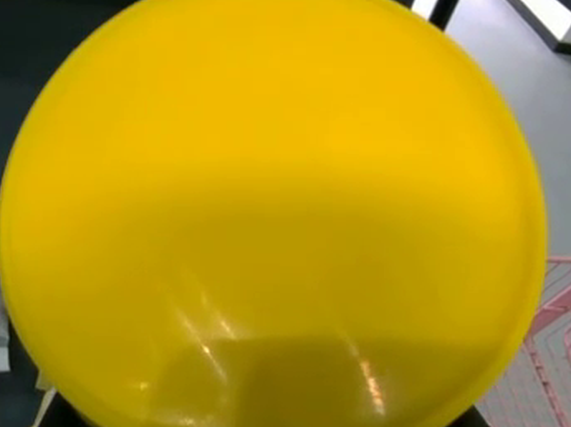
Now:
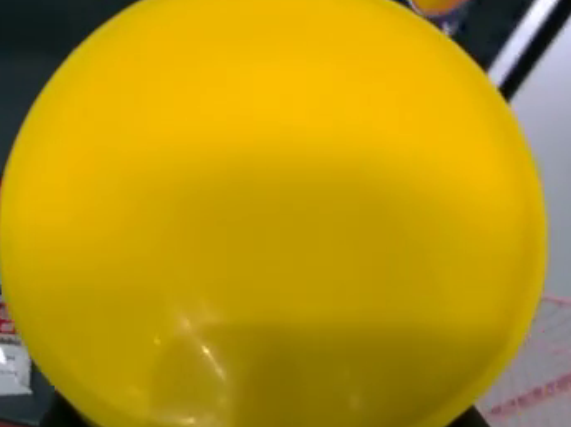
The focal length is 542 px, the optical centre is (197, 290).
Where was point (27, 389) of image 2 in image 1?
out of view
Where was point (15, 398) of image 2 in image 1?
out of view
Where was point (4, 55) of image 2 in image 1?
out of view
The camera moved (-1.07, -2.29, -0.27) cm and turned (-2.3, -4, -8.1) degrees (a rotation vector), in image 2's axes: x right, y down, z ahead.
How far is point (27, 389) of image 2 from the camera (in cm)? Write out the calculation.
Same point in image 1: out of view, so can't triangulate
Depth by eye ≈ 68.6 cm
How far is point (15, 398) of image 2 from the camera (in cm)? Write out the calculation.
Same point in image 1: out of view, so can't triangulate
Depth by eye ≈ 68.0 cm
